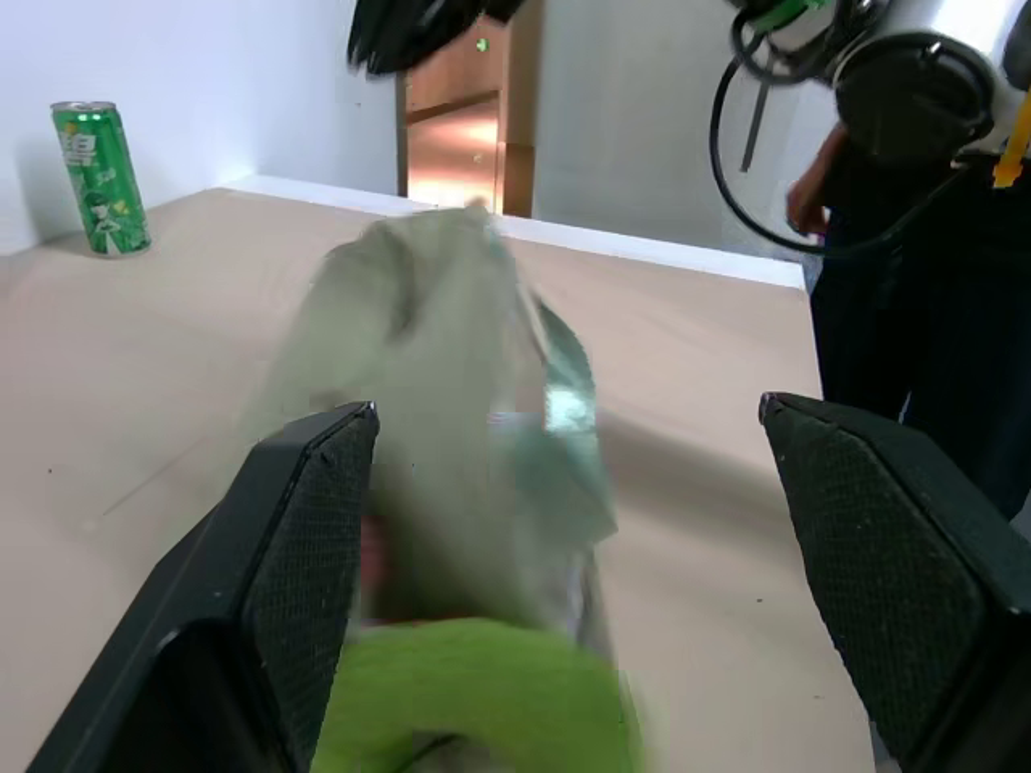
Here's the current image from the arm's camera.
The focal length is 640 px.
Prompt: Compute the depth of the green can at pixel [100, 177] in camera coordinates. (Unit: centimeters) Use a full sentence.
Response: In camera coordinates, the green can at pixel [100, 177] has a depth of 59cm.

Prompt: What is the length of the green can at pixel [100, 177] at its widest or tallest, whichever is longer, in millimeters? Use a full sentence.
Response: From one end to the other, the green can at pixel [100, 177] is roughly 135mm.

